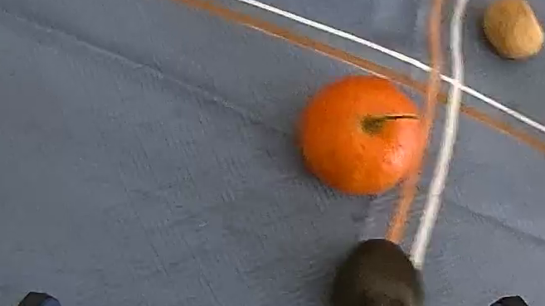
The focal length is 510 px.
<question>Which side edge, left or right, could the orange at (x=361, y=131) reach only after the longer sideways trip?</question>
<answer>Left</answer>
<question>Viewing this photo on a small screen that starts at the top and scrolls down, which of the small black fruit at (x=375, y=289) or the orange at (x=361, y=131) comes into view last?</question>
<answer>The small black fruit</answer>
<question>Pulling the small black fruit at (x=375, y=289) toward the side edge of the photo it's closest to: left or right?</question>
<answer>Right</answer>
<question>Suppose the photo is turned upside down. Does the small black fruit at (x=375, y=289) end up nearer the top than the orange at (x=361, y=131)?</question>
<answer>Yes</answer>
